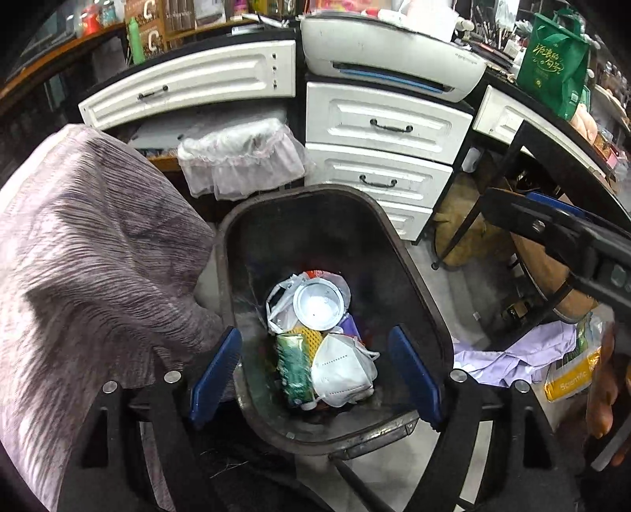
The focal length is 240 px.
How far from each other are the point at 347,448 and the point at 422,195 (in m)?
0.648

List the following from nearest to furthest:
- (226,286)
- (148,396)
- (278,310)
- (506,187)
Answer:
(148,396)
(226,286)
(278,310)
(506,187)

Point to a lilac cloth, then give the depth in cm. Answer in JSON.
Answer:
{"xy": [513, 358], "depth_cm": 48.3}

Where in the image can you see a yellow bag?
(572, 374)

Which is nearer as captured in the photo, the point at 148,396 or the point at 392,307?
the point at 148,396

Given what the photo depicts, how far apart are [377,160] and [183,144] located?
51.4 centimetres

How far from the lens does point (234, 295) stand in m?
0.223

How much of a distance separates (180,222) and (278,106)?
0.427 meters

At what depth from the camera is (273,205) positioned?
0.284 metres

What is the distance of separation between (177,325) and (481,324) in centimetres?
86.4

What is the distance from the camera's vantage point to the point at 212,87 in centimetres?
40.2

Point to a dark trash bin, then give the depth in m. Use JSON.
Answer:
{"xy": [418, 284], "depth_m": 0.226}

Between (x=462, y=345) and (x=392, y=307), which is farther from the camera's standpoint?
(x=462, y=345)

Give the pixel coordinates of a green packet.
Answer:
(294,366)

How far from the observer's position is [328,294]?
0.397 meters

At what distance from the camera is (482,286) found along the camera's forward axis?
29.72 inches

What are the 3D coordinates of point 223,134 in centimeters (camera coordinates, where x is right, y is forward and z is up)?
(-22.5, 50.1, 31.5)

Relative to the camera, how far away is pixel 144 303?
111 mm

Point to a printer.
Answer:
[394,51]

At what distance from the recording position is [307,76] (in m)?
0.393

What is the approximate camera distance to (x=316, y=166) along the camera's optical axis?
22.96 inches

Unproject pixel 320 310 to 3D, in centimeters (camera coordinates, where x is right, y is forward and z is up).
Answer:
(0.6, 39.2, -7.6)

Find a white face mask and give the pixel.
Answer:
[339, 370]
